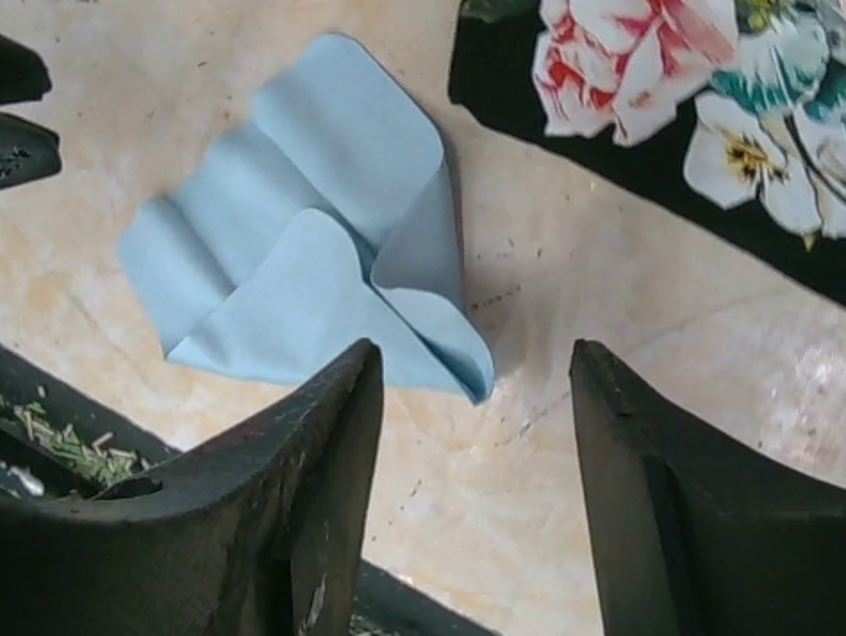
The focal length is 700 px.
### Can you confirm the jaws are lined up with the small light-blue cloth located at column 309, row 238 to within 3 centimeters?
No

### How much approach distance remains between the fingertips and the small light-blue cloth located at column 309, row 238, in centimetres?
Looks like 7.2 centimeters.

